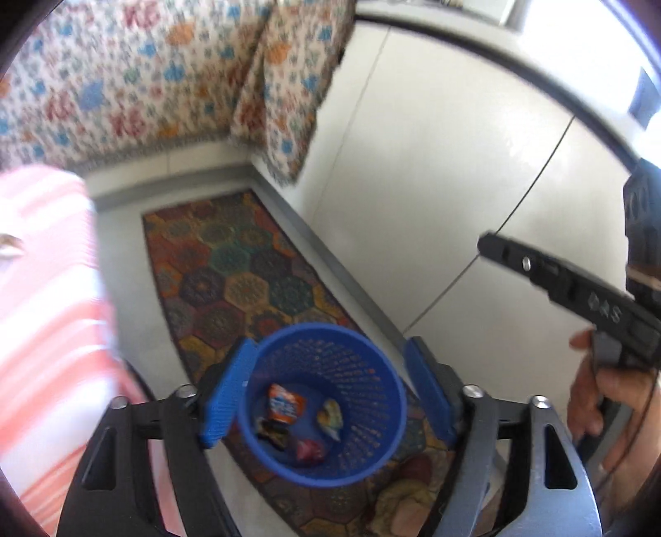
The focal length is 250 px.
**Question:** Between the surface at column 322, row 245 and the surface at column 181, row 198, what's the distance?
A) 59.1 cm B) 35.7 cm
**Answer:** A

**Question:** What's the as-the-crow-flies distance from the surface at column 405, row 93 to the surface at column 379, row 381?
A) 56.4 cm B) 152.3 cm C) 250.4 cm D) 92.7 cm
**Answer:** A

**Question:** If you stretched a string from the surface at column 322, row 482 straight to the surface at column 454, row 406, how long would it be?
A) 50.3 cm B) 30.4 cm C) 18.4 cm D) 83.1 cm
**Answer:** B

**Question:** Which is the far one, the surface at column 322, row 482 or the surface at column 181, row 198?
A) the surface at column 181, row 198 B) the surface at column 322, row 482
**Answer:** A

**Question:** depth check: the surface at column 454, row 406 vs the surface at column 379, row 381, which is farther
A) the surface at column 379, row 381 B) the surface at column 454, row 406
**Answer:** A

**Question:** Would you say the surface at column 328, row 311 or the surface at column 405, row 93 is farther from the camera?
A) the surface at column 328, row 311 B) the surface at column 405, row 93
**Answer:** A

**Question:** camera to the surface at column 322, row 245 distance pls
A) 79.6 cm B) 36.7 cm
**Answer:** A

